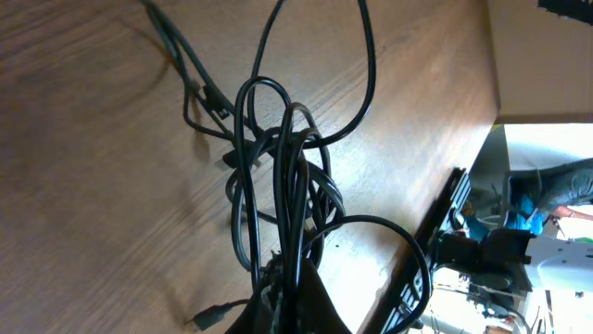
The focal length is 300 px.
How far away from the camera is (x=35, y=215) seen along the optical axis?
191 mm

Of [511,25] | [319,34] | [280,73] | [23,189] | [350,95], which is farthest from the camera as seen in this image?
[511,25]

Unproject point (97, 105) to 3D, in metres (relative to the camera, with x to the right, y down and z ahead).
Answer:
(-0.140, -0.044, 0.210)

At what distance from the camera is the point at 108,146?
21.6 centimetres

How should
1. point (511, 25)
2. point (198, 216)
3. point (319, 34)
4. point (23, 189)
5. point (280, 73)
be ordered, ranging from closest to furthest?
point (23, 189)
point (198, 216)
point (280, 73)
point (319, 34)
point (511, 25)

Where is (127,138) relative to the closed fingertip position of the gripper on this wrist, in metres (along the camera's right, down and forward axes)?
(-0.126, -0.055, 0.128)

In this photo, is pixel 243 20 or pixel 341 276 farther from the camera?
pixel 341 276

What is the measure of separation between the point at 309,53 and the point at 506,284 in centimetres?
44.0

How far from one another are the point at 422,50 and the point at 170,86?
44.1 cm

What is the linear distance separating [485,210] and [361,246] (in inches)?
98.59

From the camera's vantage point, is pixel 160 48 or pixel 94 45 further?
pixel 160 48

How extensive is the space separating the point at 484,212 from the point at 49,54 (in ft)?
9.419

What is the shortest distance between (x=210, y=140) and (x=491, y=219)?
2.726m

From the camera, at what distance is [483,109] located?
74.9cm

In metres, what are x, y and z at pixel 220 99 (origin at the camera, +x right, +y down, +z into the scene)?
(-0.068, -0.060, 0.265)

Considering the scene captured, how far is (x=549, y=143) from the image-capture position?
223.7 centimetres

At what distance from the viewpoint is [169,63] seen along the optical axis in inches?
9.46

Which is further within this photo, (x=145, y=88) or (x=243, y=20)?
(x=243, y=20)

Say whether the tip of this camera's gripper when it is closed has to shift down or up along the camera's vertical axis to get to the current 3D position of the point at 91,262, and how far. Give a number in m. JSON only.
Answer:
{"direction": "down", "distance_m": 0.034}

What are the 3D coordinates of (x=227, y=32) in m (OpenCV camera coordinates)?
(-0.063, -0.122, 0.272)

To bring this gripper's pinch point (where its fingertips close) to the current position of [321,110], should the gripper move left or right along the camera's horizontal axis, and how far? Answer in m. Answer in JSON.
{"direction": "right", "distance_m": 0.029}

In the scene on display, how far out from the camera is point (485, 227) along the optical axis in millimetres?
2399

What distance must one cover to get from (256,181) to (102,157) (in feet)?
0.443

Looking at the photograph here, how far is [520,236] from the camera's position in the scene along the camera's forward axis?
0.453m

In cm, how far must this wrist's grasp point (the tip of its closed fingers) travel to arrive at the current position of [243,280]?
22.7

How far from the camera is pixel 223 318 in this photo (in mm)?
288

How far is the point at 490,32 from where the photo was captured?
752 mm
